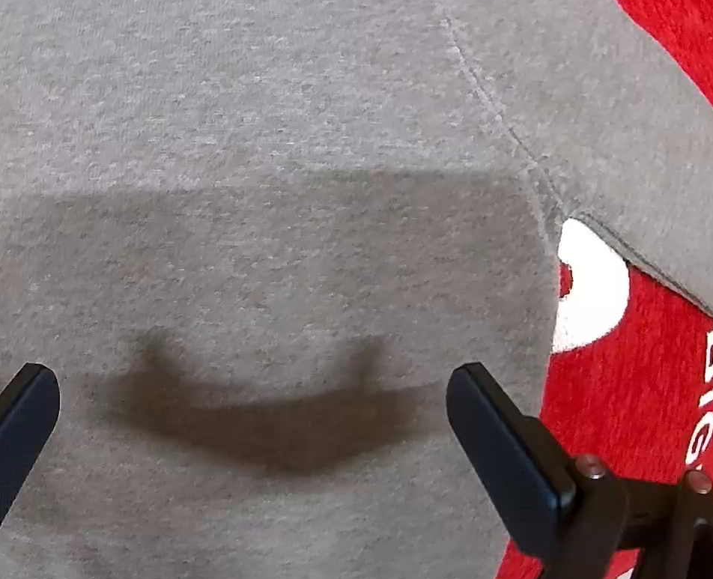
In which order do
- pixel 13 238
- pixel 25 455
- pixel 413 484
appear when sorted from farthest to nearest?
1. pixel 413 484
2. pixel 13 238
3. pixel 25 455

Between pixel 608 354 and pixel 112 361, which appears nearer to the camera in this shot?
pixel 112 361

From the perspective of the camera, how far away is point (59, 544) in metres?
0.15

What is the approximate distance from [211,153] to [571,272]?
16.8cm

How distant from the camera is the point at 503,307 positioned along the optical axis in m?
0.19

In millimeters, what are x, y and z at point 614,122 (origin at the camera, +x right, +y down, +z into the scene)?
(143, -81, 208)

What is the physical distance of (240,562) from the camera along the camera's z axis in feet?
0.57

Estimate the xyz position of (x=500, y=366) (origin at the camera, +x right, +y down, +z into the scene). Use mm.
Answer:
(62, 33, 187)

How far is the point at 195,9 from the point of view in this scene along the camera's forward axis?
0.524ft

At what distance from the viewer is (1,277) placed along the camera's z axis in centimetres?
14.7

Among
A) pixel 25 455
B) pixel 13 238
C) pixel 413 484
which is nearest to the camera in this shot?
pixel 25 455

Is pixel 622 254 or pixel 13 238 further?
pixel 622 254

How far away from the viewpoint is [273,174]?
0.548 ft

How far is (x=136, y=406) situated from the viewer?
0.526 feet

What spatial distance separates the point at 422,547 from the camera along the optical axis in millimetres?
190

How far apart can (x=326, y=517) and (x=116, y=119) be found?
0.18m

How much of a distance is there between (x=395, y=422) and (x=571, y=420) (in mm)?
95

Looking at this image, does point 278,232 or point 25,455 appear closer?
point 25,455

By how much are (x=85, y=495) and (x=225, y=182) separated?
0.14 m

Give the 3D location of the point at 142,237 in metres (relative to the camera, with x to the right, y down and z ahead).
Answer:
(-0.079, -0.019, 0.159)

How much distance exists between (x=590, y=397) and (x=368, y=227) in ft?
0.47

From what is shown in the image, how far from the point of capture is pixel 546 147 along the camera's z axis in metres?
0.20

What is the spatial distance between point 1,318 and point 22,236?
1.43 inches
